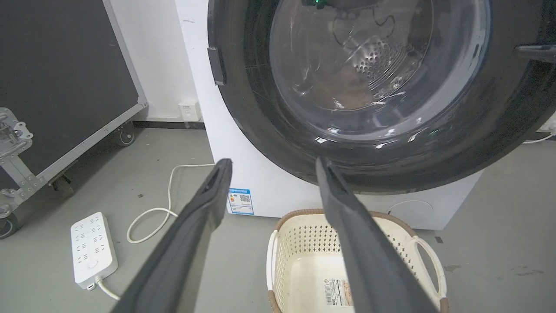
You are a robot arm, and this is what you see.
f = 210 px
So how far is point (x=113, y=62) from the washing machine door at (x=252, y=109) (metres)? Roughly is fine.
0.89
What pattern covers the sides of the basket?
Rows of small holes
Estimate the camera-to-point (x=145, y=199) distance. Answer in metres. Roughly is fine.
0.77
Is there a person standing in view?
No, there isn't.
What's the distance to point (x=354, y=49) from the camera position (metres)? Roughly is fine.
0.38
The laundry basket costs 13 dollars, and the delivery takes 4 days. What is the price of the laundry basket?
The laundry basket costs 13 dollars.
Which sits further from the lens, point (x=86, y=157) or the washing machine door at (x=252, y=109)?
point (x=86, y=157)
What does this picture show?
Two dark gripper fingers point toward a white front-loading machine with a round dark door, with a cream basket and a white power strip on the grey floor.
